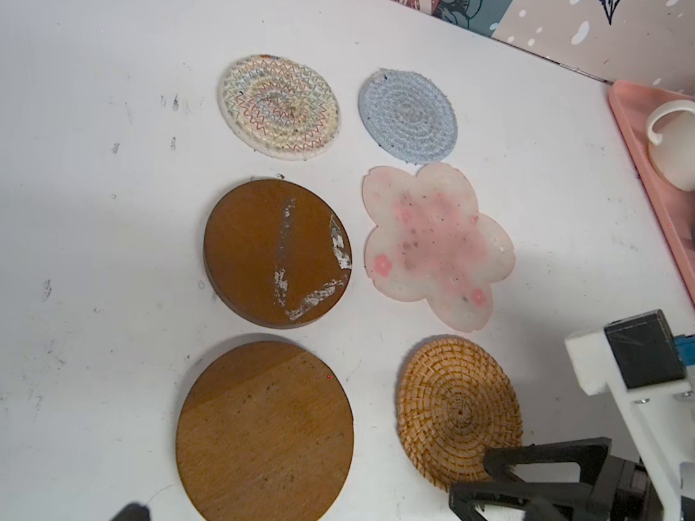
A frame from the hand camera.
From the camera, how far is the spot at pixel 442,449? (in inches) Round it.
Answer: 12 inches.
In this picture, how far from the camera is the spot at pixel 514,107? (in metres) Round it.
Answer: 0.50 metres.
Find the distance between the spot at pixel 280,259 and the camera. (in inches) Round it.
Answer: 12 inches.
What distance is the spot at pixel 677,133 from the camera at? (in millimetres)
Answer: 522 millimetres.
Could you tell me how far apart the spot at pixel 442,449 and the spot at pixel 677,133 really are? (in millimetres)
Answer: 470 millimetres.
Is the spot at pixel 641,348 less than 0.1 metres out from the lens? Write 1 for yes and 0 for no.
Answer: 0
